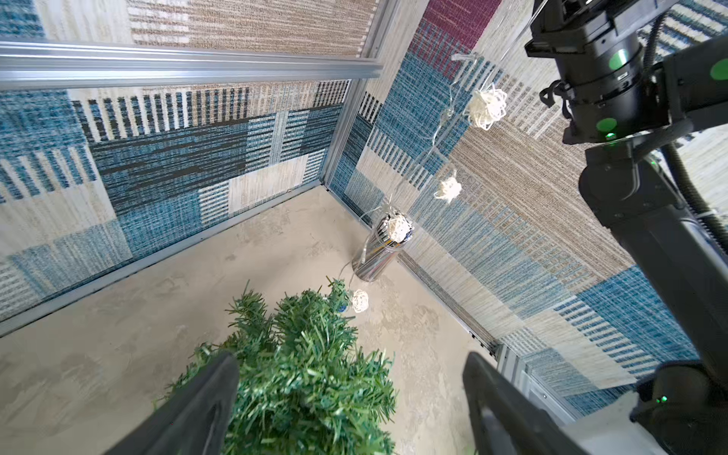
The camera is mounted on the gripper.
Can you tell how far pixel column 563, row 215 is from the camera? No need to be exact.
Approximately 0.52m.
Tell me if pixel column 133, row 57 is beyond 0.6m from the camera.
No.
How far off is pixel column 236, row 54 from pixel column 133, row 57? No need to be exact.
Approximately 0.13m.
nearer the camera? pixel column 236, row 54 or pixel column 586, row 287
Pixel column 236, row 54.
